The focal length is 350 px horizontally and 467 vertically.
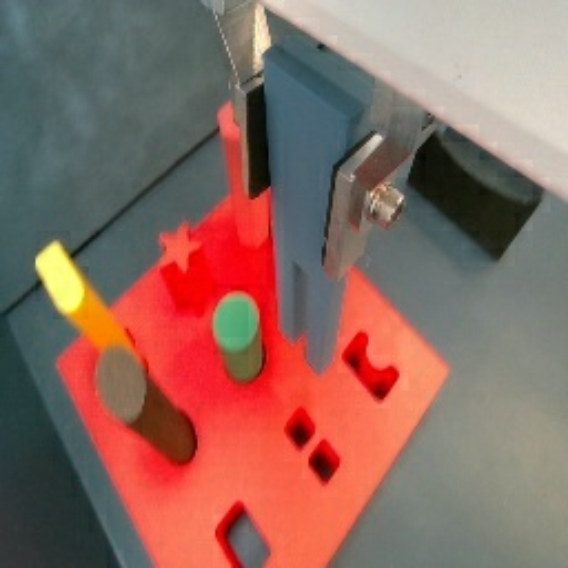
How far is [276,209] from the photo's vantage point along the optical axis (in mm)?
162

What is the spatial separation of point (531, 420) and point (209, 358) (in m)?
0.289

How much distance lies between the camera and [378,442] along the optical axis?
10.15 inches

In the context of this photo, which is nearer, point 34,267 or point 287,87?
point 287,87

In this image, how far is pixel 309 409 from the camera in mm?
268

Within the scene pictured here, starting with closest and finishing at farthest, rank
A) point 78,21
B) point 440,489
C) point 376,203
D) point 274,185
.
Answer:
point 376,203
point 274,185
point 440,489
point 78,21

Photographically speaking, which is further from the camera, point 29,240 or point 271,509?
point 29,240

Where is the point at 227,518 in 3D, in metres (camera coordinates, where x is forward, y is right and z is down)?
(0.252, -0.036, 0.127)

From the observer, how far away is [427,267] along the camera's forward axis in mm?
371

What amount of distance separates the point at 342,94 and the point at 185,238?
18.4 cm

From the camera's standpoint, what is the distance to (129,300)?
12.01 inches

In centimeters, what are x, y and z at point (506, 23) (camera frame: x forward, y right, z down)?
(5.8, 3.9, -3.3)

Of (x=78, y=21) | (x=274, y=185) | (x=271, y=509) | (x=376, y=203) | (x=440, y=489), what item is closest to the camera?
(x=376, y=203)

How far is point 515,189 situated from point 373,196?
1.253 feet

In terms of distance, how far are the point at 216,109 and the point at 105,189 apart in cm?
15.5

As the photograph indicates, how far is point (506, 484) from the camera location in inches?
11.42

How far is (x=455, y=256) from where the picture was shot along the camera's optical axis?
0.375m

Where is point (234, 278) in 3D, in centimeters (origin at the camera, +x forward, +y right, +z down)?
(31.3, -3.9, -0.5)

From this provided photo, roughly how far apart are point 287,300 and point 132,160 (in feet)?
0.955

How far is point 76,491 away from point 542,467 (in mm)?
394

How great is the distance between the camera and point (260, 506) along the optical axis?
243 millimetres

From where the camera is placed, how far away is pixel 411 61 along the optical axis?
6.9 centimetres
